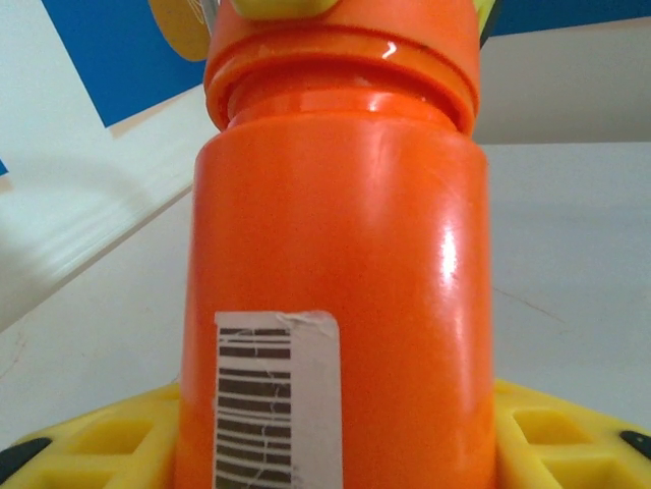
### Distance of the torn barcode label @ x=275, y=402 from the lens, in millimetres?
It's about 52 millimetres away.

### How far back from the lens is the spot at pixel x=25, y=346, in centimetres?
I'd say 36.8 centimetres.

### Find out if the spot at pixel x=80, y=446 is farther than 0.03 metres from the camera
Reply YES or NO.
YES

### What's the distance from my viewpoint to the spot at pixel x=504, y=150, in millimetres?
518 millimetres, roughly.

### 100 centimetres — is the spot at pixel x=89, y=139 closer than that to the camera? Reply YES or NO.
YES

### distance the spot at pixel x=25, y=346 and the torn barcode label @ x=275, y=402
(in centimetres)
About 42.4 centimetres, straight-line.

